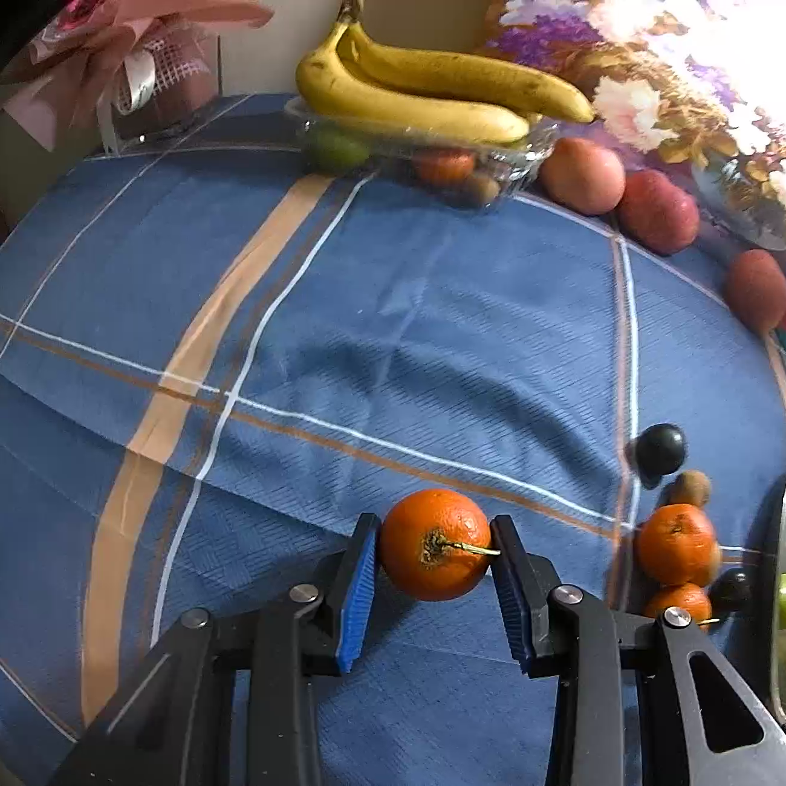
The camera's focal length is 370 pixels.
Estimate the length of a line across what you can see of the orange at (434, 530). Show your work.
True size ≈ 3.6 cm
Edges: (434, 488), (434, 600)
Size in the image = 600 - 488 = 112 px
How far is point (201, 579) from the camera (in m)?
0.121
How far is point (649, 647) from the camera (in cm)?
6.2
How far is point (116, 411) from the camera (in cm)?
13.7
